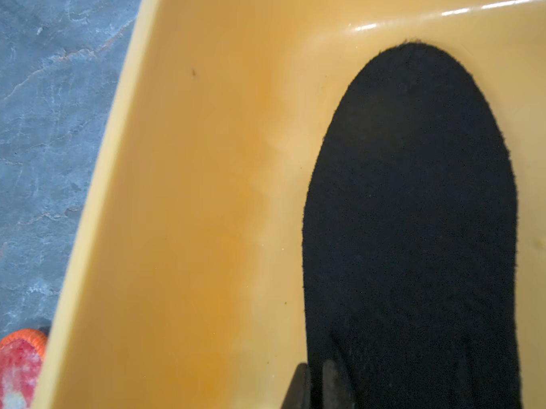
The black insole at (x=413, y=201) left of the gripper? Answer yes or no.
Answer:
no
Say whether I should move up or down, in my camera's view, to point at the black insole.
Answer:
Should be up.
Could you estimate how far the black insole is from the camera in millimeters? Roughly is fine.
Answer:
Somewhere near 105 millimetres.
